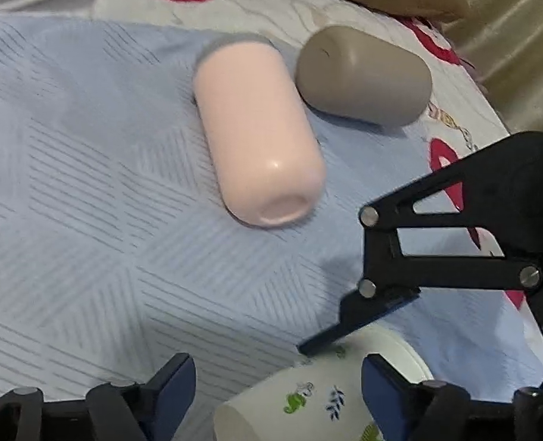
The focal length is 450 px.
Query: Can you see whether point (13,302) or point (486,338) is farther from the camera?
Result: point (486,338)
Query: How far off is point (10,305) from whoever took this picture (inches)? Number only.
Result: 6
Query: Say whether point (25,8) sits closer to the lens than point (155,309) does. True or false?
Result: False
Query: the depth at point (342,205) (inches)? Number only.
Result: 12
Query: Would point (72,22) be more than 18 inches from the camera in this shot? True or false?
Result: False
